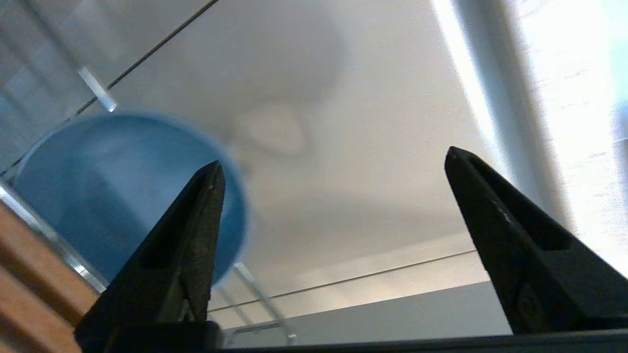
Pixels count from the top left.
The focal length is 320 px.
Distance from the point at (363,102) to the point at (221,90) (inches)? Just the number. 5.1
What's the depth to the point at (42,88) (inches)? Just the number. 13.3
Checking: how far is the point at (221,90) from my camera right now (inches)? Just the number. 11.6
